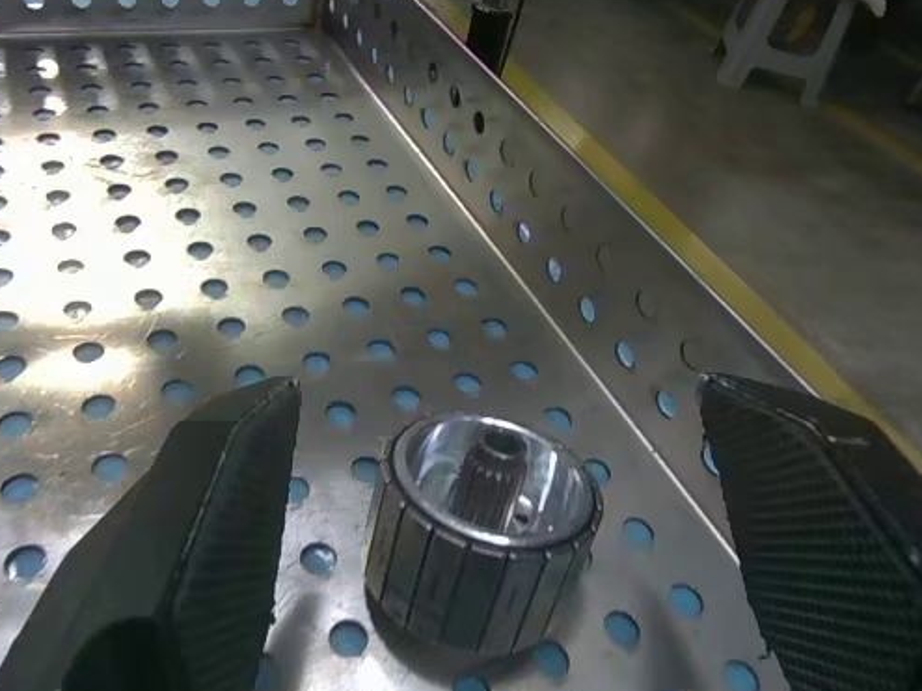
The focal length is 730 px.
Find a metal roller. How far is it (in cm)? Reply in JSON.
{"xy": [487, 509], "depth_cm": 11.4}
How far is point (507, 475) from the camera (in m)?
0.12
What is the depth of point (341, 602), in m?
0.12
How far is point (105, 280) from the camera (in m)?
0.17
